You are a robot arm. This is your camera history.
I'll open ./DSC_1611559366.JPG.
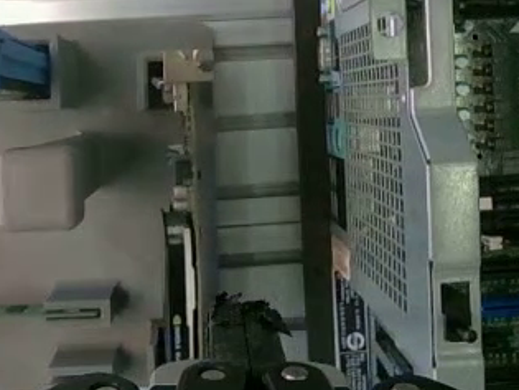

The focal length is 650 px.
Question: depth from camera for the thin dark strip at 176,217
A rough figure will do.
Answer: 304 mm.

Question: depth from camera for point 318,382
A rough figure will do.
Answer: 112 mm.

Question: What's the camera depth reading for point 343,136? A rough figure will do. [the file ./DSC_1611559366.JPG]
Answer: 325 mm.

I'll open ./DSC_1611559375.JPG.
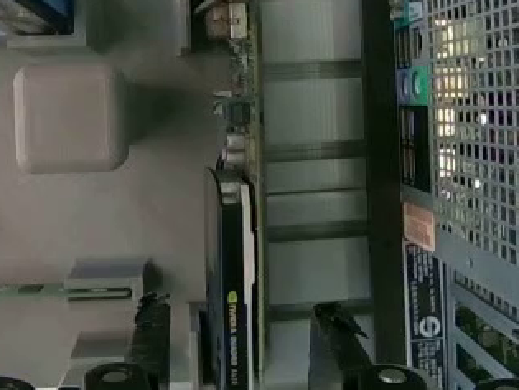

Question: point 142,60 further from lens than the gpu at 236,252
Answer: Yes.

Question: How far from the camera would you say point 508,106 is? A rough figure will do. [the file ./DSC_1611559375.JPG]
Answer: 204 mm.

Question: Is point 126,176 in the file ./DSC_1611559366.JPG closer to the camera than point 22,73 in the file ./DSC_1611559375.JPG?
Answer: No.

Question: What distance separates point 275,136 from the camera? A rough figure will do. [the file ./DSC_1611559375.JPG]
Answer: 322 mm.

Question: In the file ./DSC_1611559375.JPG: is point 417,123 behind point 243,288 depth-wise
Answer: Yes.

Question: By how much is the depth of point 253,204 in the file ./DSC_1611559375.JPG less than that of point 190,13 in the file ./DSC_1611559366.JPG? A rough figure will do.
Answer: 120 mm.

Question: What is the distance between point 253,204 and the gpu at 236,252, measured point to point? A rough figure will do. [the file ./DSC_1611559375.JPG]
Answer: 19 mm.

